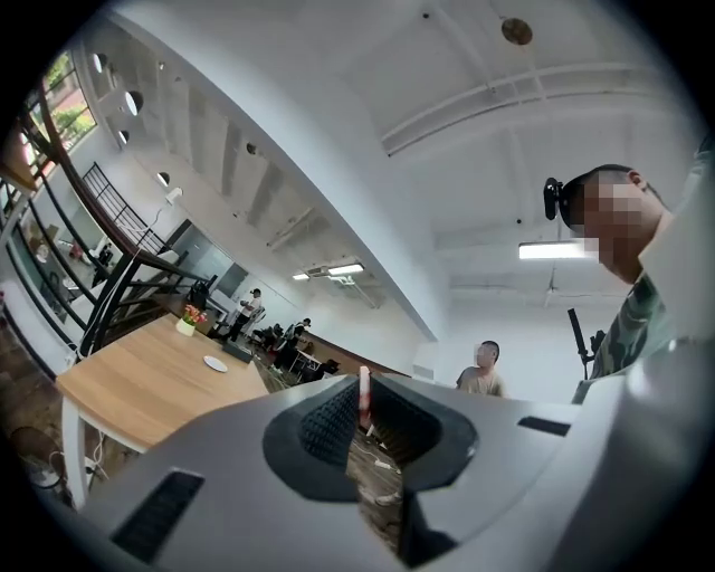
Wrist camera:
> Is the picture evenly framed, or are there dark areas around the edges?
The corners are black because the fisheye lens gives a rounded view.
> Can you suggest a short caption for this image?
A gripper's view of a busy indoor workspace
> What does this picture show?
A wide-angle view past a gripper's dark jaws shows a wooden table with a plate and flowers, several people, and a large room with a white ceiling.
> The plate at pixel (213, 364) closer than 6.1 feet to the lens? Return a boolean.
True
